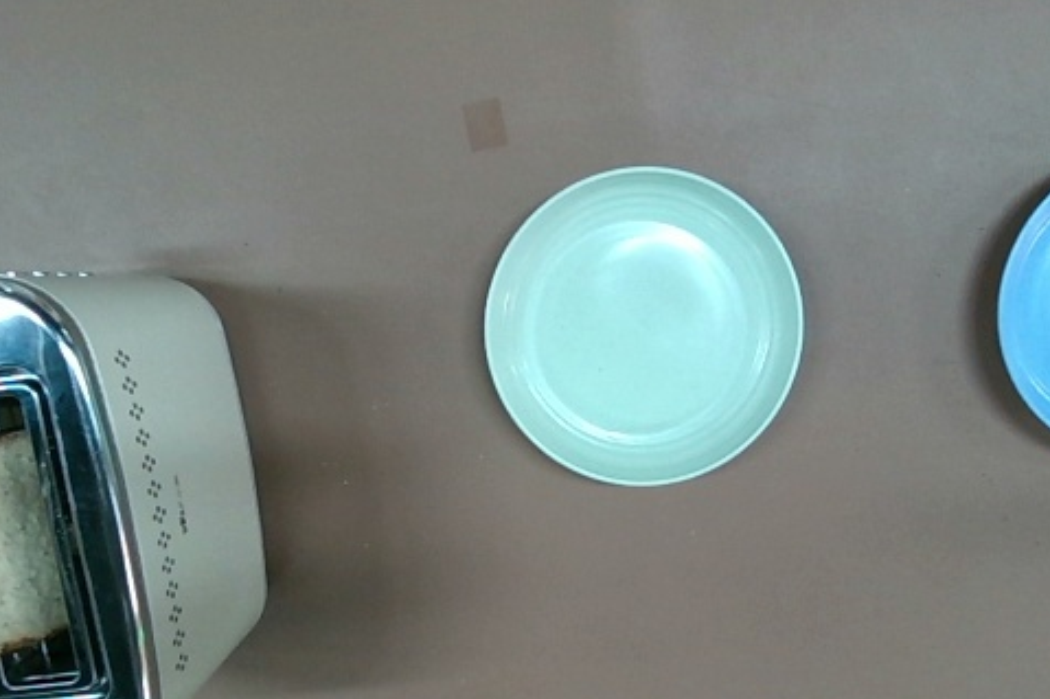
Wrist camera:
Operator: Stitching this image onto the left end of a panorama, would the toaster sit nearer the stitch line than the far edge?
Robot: no
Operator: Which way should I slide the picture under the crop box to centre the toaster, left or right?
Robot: right
